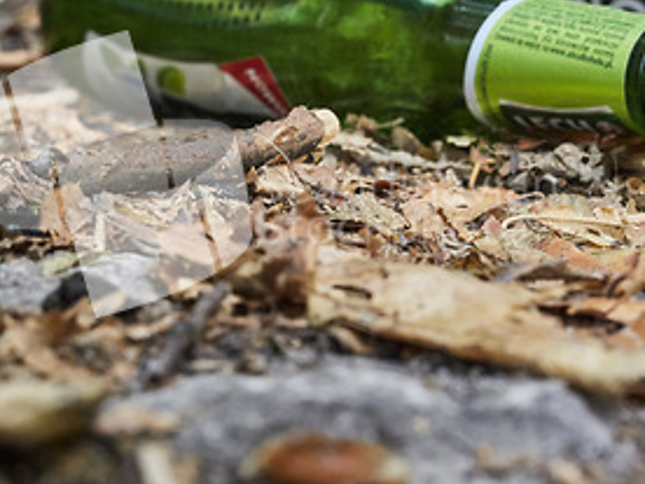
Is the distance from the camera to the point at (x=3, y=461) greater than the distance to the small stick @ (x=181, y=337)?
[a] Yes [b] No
[b]
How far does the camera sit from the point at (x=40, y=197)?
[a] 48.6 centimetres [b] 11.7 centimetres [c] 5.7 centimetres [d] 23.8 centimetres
[a]
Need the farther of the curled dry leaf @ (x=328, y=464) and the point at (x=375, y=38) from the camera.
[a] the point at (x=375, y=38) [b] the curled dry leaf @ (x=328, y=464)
[a]
